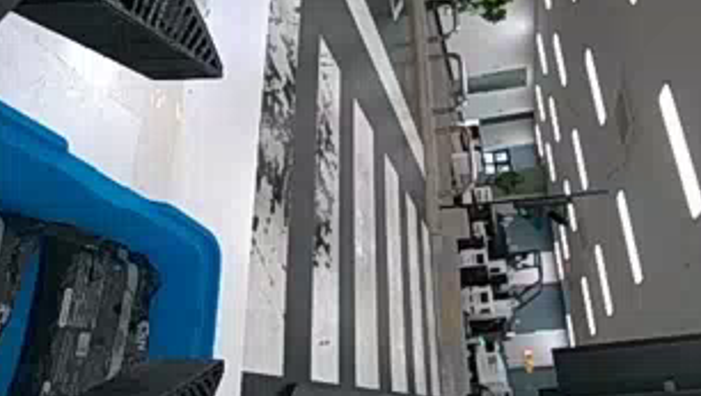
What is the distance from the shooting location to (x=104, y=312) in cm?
35.9

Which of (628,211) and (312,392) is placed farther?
(628,211)

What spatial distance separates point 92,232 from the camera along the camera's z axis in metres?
0.375

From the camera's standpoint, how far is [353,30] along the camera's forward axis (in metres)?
4.376

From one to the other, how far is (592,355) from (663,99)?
13.039 ft

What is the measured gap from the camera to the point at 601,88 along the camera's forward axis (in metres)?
7.136

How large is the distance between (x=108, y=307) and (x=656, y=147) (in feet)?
18.694

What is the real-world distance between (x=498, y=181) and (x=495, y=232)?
1038 mm

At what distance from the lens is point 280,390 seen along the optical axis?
7.398 ft

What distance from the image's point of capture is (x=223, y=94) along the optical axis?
2.085ft

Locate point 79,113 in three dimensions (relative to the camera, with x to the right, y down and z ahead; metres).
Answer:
(-0.214, -0.067, 0.422)

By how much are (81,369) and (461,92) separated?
948.6cm

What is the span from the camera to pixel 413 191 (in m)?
6.220

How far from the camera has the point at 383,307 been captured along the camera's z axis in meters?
4.111

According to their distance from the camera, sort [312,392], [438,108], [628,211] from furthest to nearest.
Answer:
[438,108], [628,211], [312,392]

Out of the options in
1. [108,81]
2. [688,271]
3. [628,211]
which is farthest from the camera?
[628,211]

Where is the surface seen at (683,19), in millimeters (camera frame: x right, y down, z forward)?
(2770, -1494, 3884)

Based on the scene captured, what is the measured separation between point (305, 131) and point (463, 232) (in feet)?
15.608

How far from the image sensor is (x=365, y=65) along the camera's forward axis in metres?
4.648

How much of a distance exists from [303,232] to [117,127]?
2.311 meters

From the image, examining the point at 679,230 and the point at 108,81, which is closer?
the point at 108,81

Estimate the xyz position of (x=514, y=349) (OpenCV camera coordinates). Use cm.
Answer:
(364.6, 336.6, 1061.5)

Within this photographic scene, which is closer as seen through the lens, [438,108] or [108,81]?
[108,81]
